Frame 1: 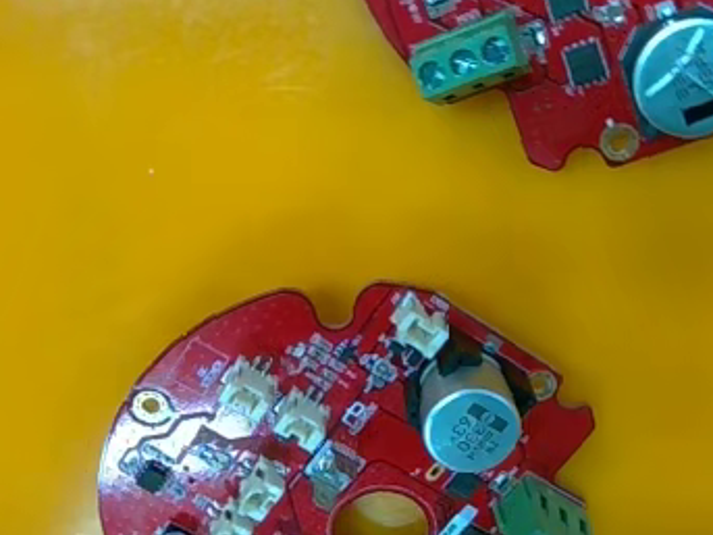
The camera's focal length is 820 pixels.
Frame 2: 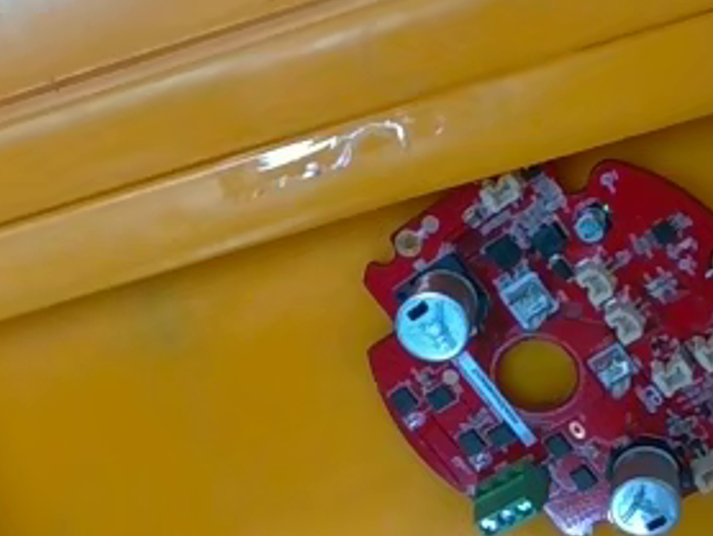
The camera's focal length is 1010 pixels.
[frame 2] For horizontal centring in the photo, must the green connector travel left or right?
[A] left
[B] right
A
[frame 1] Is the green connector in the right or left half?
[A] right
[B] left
A
